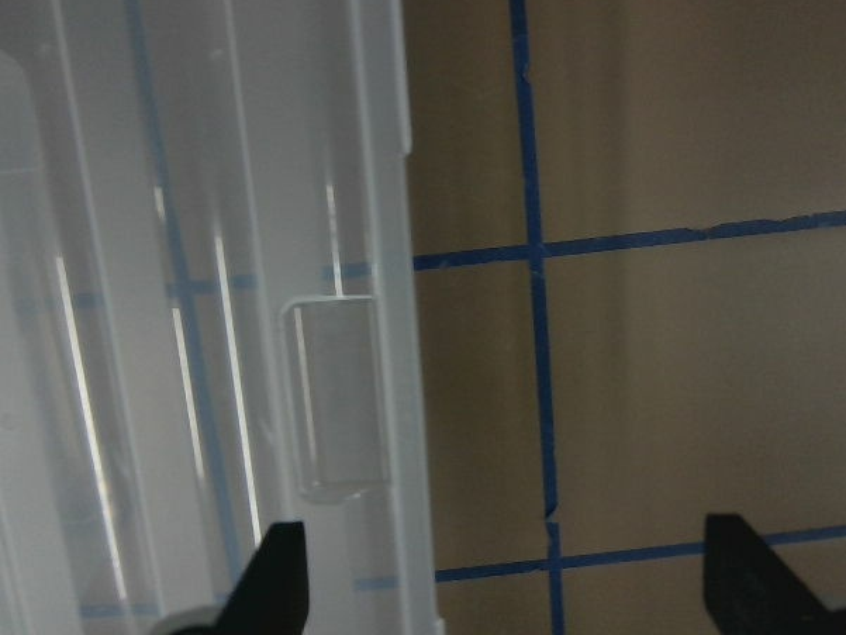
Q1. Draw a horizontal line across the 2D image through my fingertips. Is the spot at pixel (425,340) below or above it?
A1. above

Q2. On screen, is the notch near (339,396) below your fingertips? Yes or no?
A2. no

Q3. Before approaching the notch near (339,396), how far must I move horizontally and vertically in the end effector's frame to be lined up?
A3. 0.092 metres left, 0.045 metres down

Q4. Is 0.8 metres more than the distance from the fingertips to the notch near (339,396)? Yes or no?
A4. yes

